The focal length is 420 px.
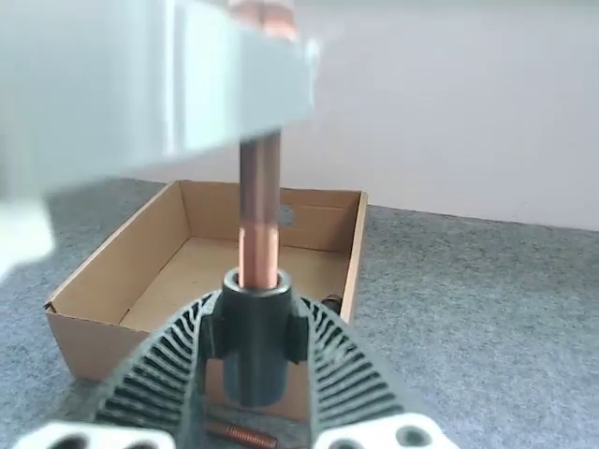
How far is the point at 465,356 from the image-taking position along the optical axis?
0.966 feet

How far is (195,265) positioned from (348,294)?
0.606ft

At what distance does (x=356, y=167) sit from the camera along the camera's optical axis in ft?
1.54

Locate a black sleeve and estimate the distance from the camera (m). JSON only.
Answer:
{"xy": [254, 346], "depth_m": 0.111}

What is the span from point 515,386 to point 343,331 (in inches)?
8.85

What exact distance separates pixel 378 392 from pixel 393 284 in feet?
0.92

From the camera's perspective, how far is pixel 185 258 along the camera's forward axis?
15.47 inches

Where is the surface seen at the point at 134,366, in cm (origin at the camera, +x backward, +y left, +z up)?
(-9.1, 3.7, -3.0)

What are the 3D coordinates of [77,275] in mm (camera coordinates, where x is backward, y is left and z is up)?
(-272, 147, -33)

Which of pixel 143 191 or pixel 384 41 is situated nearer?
pixel 384 41

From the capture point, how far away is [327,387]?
0.09 metres

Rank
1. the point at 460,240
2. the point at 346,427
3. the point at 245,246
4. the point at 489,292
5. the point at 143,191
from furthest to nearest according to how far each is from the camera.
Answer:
the point at 143,191 → the point at 460,240 → the point at 489,292 → the point at 245,246 → the point at 346,427

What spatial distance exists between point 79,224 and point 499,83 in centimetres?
45.6

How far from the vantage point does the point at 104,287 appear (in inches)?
11.72

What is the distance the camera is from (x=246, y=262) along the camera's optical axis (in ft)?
0.35

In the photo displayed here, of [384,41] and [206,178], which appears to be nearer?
[384,41]

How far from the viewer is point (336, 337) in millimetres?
103

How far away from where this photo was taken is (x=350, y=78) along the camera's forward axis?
420 millimetres

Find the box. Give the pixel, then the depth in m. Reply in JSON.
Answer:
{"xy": [94, 340], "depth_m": 0.256}
